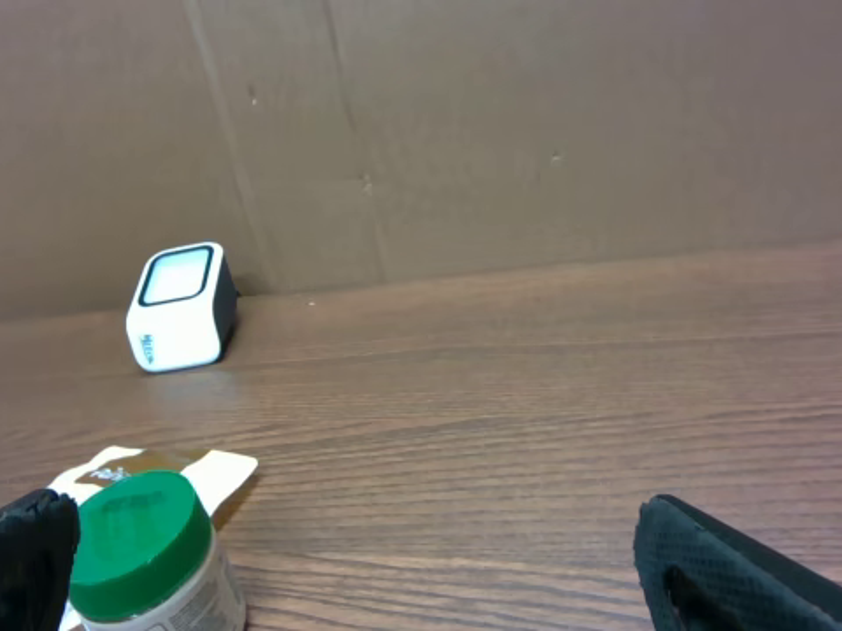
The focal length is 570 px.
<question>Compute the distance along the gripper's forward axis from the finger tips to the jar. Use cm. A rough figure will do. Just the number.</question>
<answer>10</answer>
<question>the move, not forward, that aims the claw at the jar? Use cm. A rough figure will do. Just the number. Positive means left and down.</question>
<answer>(+9, +12)</answer>
